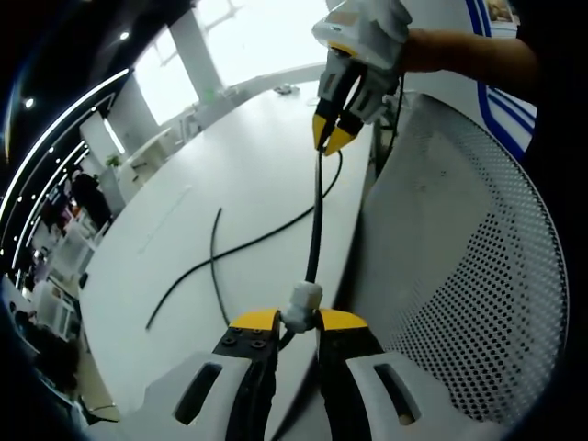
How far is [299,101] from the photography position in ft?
3.300

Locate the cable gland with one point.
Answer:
(301, 301)

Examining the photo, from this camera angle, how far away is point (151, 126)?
9.334ft

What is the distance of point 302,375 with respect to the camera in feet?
0.636

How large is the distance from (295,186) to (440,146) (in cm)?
34.1

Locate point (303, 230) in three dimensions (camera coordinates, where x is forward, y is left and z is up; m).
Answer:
(0.355, -0.012, -0.014)

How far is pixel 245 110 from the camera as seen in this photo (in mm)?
1233

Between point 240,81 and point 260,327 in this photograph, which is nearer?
point 260,327

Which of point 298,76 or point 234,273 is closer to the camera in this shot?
point 234,273

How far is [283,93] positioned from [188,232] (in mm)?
1358

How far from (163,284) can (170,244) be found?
0.121m

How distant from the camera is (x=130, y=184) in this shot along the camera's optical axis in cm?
195.7

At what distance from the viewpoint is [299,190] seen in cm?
43.2

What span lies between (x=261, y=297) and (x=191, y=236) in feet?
0.864

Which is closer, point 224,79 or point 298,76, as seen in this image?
point 298,76

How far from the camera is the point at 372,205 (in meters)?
0.294

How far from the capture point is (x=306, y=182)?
445 millimetres

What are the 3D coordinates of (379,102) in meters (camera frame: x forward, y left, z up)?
(0.156, -0.083, 0.120)
